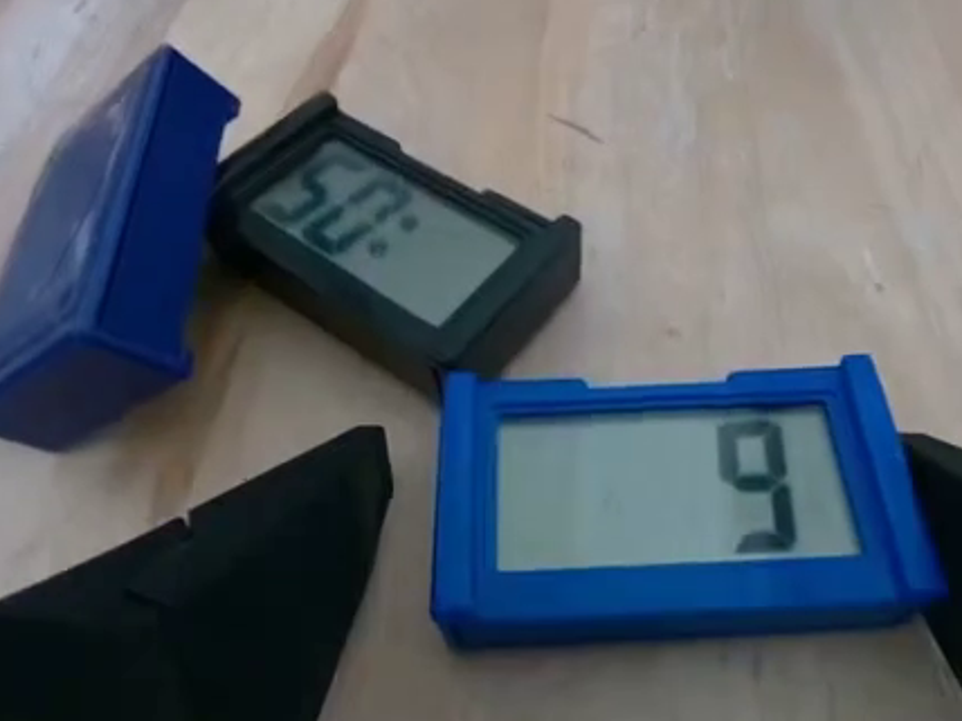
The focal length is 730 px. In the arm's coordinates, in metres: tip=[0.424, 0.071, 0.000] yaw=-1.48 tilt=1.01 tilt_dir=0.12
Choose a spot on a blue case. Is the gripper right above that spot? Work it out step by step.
Blue case: at (82, 250)
Where the gripper would land: (625, 450)
Error right in the image ≈ -0.077 m
Error up in the image ≈ 0.019 m
Image right, in the arm's axes = (cos(yaw), sin(yaw)) = (cos(-1.48), sin(-1.48)) = (0.091, -0.996)
Image up, in the arm's axes = (-sin(yaw), cos(yaw)) = (0.996, 0.091)
Move = error right × image right + error up × image up = -0.077 × (0.091, -0.996) + 0.019 × (0.996, 0.091) = (0.012, 0.078) m
New position = tip + move = (0.424, 0.071) + (0.012, 0.078) = (0.436, 0.149) m
Length of the move = √(0.012² + 0.078²) = 0.079 m
Lined up (within 0.02 m)? 0.079 ≥ 0.02, so no
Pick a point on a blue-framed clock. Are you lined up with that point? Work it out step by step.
Blue-framed clock: at (677, 493)
Where the gripper would land: (625, 450)
Error right in the image ≈ 0.007 m
Error up in the image ≈ -0.010 m
Image right, in the arm's axes = (cos(yaw), sin(yaw)) = (cos(-1.48), sin(-1.48)) = (0.091, -0.996)
Image up, in the arm's axes = (-sin(yaw), cos(yaw)) = (0.996, 0.091)
Move = error right × image right + error up × image up = 0.007 × (0.091, -0.996) + (-0.010) × (0.996, 0.091) = (-0.009, -0.008) m
New position = tip + move = (0.424, 0.071) + (-0.009, -0.008) = (0.415, 0.063) m
Length of the move = √((-0.009)² + (-0.008)²) = 0.012 m
Lined up (within 0.02 m)? 0.012 < 0.02, so yes
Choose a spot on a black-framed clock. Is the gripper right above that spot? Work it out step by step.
Black-framed clock: at (396, 243)
Where the gripper would land: (625, 450)
Error right in the image ≈ -0.037 m
Error up in the image ≈ 0.035 m
Image right, in the arm's axes = (cos(yaw), sin(yaw)) = (cos(-1.48), sin(-1.48)) = (0.091, -0.996)
Image up, in the arm's axes = (-sin(yaw), cos(yaw)) = (0.996, 0.091)
Move = error right × image right + error up × image up = -0.037 × (0.091, -0.996) + 0.035 × (0.996, 0.091) = (0.031, 0.040) m
New position = tip + move = (0.424, 0.071) + (0.031, 0.040) = (0.455, 0.111) m
Length of the move = √(0.031² + 0.040²) = 0.051 m
Lined up (within 0.02 m)? 0.051 ≥ 0.02, so no
